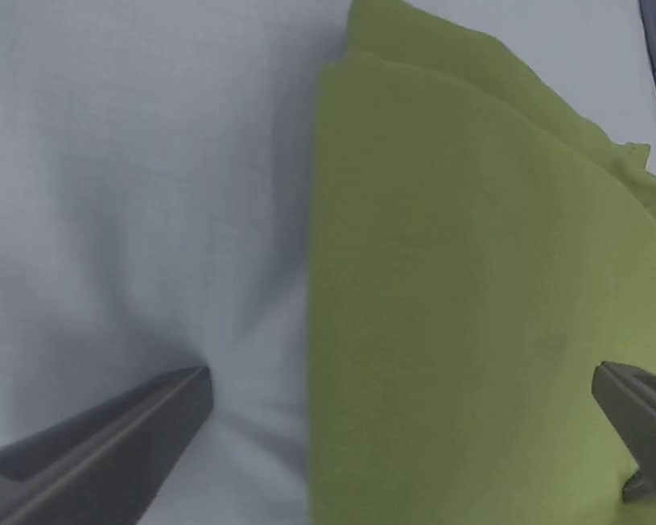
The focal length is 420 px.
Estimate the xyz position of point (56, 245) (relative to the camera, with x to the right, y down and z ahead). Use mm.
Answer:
(-50, -1, 71)

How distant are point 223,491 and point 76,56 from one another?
0.314 feet

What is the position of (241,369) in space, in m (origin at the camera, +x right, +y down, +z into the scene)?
(-0.019, 0.024, 0.094)

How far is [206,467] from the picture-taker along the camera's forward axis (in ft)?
0.296

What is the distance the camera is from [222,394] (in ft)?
0.302

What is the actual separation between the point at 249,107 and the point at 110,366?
0.061 metres

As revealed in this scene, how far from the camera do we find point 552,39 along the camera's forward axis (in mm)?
170

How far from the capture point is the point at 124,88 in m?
0.074

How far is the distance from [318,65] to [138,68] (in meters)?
0.044

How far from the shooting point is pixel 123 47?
73 millimetres

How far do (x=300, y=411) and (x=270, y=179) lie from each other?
5.6cm

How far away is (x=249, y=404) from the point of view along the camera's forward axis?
0.095 metres

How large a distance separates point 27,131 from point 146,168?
0.078ft

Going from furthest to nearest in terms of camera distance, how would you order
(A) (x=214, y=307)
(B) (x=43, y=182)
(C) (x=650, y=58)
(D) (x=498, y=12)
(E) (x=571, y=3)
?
(C) (x=650, y=58)
(E) (x=571, y=3)
(D) (x=498, y=12)
(A) (x=214, y=307)
(B) (x=43, y=182)

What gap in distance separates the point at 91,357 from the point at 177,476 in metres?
0.032

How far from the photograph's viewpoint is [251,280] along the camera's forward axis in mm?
94

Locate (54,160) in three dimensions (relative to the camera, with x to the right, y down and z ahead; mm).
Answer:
(-51, -16, 69)

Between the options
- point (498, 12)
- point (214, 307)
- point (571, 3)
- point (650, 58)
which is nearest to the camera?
point (214, 307)

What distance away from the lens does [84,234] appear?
74mm

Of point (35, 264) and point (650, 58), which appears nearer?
point (35, 264)

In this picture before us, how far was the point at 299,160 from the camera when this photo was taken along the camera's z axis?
98 mm

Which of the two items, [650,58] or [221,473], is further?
[650,58]

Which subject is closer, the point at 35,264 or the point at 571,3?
the point at 35,264
